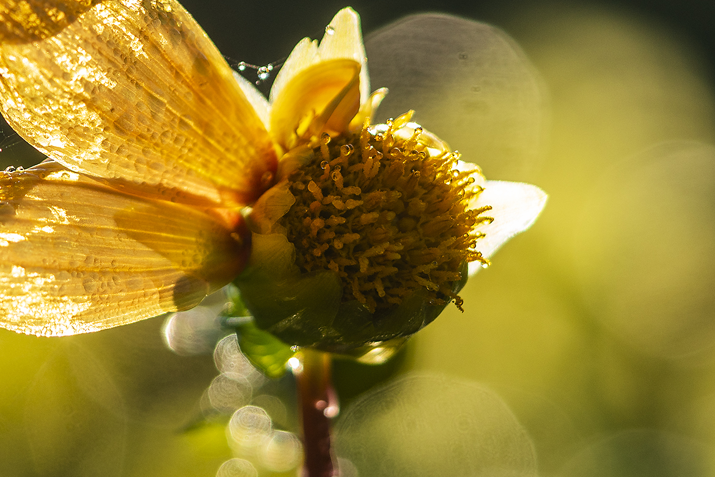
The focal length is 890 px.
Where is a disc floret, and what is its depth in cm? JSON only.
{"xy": [386, 213], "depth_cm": 6.9}
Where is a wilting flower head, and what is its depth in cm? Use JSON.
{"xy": [159, 172], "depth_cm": 6.5}
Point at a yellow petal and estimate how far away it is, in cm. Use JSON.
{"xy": [18, 254], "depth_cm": 5.8}
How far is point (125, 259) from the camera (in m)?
0.062
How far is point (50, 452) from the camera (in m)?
0.097
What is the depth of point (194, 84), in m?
0.065
